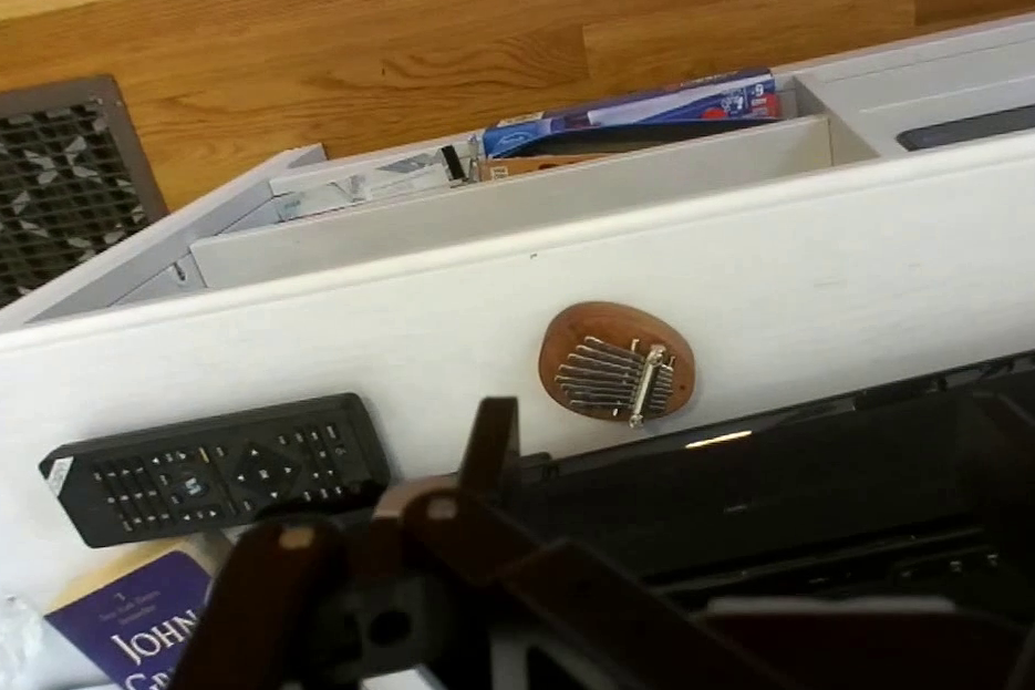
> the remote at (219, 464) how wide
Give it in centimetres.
Best guess: 5.7 centimetres.
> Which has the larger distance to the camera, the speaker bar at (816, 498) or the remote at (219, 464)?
I'd go with the remote.
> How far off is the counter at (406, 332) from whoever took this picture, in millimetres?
374 millimetres from the camera.
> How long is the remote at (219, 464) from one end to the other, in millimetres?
I'd guess 160 millimetres.
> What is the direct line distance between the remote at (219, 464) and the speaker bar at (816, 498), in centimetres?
It comes to 27.1 centimetres.
